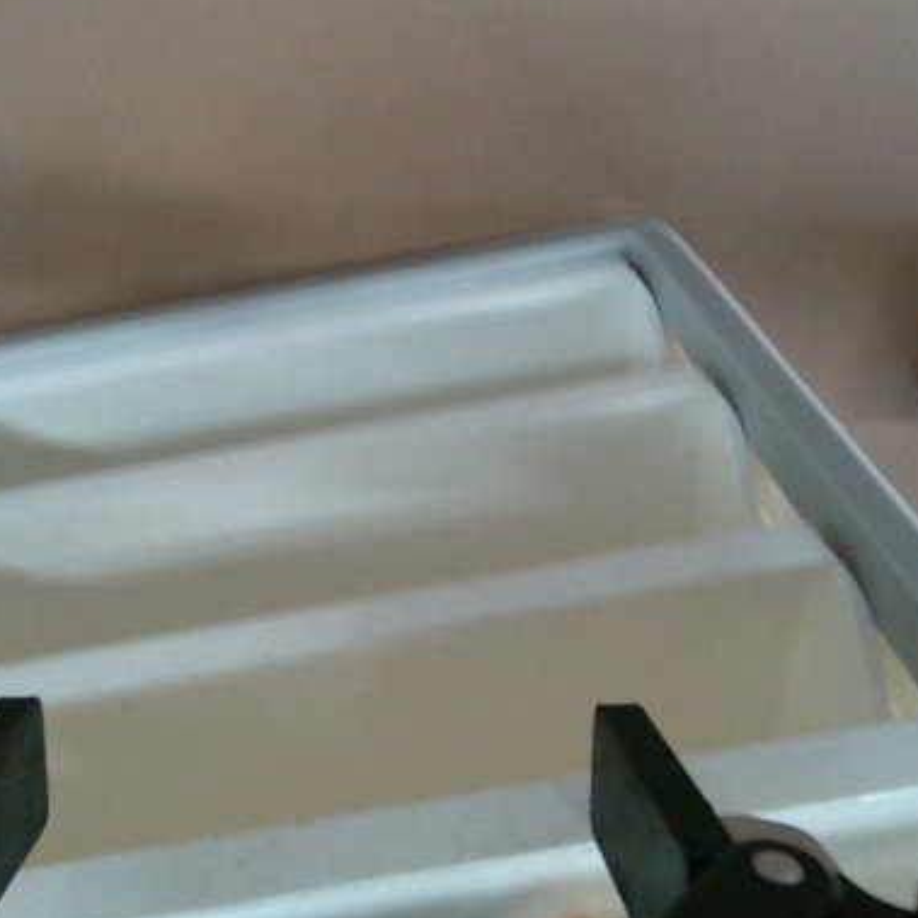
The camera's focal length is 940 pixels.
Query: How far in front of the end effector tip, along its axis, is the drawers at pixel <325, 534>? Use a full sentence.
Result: The forward distance from the fingertips along the gripper's axis to the drawers at pixel <325, 534> is 0.123 meters.
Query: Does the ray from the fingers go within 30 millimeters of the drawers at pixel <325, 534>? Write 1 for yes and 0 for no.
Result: 1
